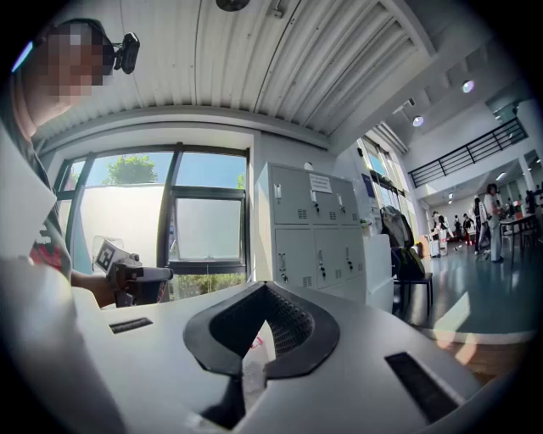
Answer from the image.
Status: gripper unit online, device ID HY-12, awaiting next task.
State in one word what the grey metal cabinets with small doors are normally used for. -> storage
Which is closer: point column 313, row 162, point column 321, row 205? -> point column 321, row 205
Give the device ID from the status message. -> HY-12
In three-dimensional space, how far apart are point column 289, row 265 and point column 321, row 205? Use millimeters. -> 507 mm
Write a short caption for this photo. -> Fisheye view of a sunlit indoor hall
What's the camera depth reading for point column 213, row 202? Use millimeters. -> 1436 mm
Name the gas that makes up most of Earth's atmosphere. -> nitrogen
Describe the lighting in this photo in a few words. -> bright daylight with dark corners
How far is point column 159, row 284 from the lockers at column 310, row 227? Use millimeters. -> 830 mm
